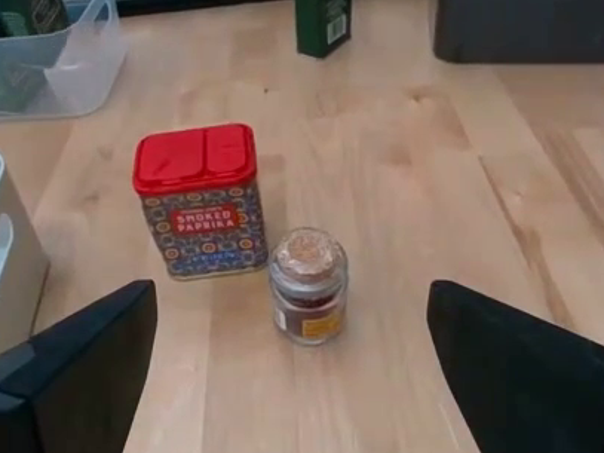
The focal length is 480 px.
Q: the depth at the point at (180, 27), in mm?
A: 529 millimeters
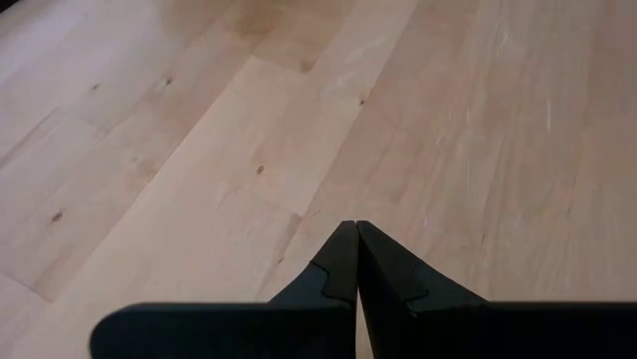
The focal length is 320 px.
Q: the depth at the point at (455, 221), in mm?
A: 183 millimeters
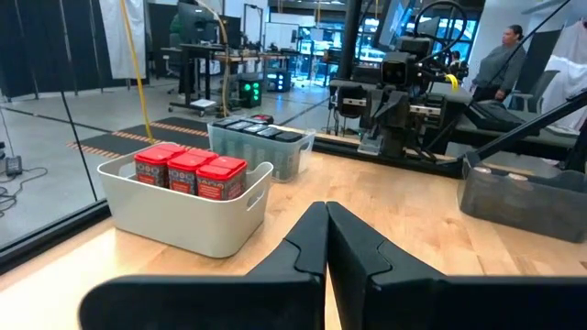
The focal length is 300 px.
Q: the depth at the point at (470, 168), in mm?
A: 498 millimeters
